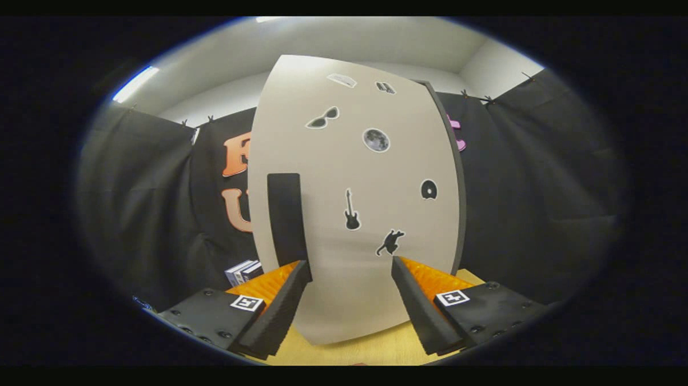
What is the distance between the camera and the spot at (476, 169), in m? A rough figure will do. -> About 0.81 m
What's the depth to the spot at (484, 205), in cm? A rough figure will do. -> About 79 cm
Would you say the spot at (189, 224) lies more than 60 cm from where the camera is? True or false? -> True
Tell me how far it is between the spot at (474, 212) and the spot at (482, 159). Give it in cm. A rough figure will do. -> About 34 cm
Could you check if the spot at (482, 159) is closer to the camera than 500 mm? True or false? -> False
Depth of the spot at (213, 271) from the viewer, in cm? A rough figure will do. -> About 82 cm
